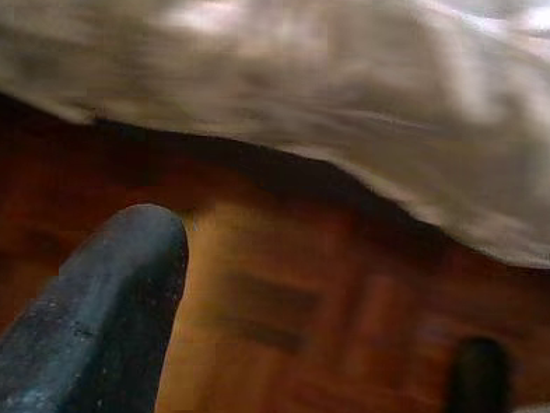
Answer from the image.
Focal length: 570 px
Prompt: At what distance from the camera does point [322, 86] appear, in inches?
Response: Roughly 12.2 in from the viewpoint.

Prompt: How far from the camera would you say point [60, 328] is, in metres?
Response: Maybe 0.065 m.

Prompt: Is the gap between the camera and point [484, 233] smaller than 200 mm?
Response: No.

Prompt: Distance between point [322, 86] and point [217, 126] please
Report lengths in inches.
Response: Roughly 4.5 in.

